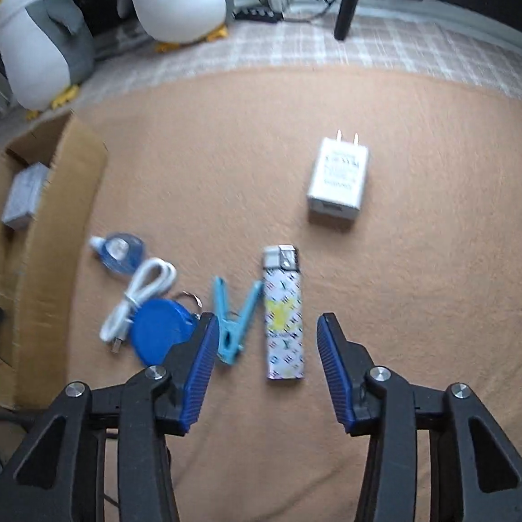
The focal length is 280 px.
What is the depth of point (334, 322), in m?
0.107
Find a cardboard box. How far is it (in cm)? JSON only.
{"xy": [35, 272], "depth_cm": 15.4}
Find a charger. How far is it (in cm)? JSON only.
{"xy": [339, 171], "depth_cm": 17.0}
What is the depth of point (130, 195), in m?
0.221
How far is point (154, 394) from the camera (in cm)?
6.7
